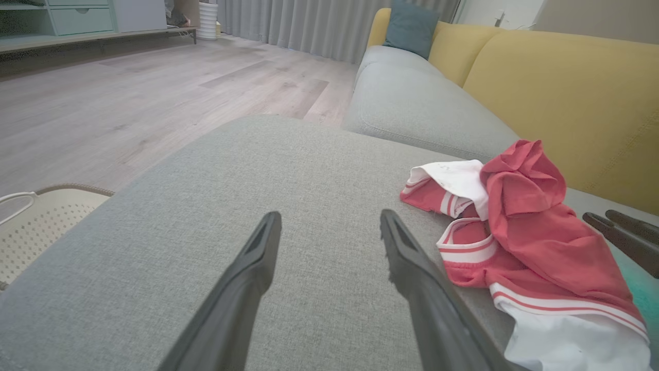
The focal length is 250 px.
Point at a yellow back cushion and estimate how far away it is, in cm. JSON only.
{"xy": [568, 85], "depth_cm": 70.1}
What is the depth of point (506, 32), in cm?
120.4
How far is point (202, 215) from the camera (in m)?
0.243
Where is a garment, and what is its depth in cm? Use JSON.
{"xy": [529, 254], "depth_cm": 22.2}
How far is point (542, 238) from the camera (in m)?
0.241
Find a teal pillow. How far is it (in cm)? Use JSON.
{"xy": [413, 21], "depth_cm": 228.5}
